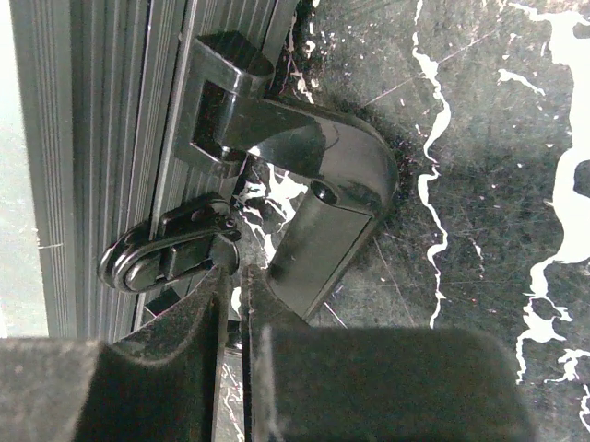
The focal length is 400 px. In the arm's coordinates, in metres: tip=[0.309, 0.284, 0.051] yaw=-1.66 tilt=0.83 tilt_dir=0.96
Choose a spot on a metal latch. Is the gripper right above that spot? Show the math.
Metal latch: at (145, 262)
Where the gripper would land: (291, 236)
Offset right in the picture ≈ -0.016 m
Offset up in the picture ≈ 0.011 m (measured parallel to the ground, though from here the point appears below the landing spot)
Picture right, in the arm's axes = (cos(yaw), sin(yaw)) = (cos(-1.66), sin(-1.66)) = (-0.089, -0.996)
Picture up, in the arm's axes = (-sin(yaw), cos(yaw)) = (0.996, -0.089)
Move = offset right · picture right + offset up · picture up = -0.016 · (-0.089, -0.996) + 0.011 · (0.996, -0.089) = (0.012, 0.015) m
New position = tip + move = (0.309, 0.284) + (0.012, 0.015) = (0.321, 0.299) m
Length of the move = √(0.012² + 0.015²) = 0.019 m
Lined up (within 0.02 m)? 0.019 < 0.02, so yes
